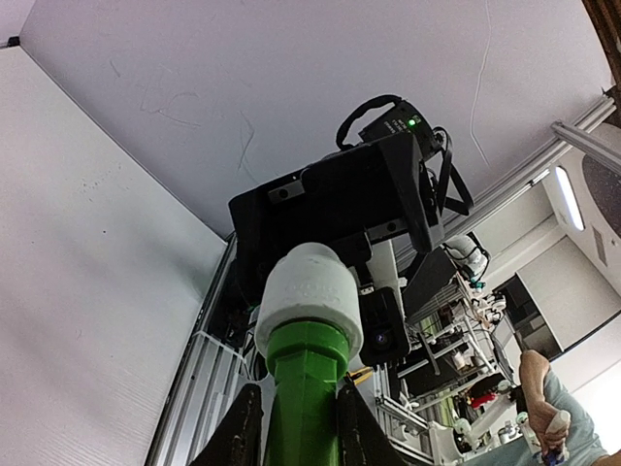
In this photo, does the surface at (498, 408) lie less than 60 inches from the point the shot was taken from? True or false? true
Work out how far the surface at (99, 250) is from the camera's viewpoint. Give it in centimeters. 44.7 centimeters
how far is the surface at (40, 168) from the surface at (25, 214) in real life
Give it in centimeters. 9.9 centimeters
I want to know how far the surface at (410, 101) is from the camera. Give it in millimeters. 567 millimeters
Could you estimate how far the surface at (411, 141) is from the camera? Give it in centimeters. 15.6 centimeters
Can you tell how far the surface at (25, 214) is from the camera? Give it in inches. 14.4 inches
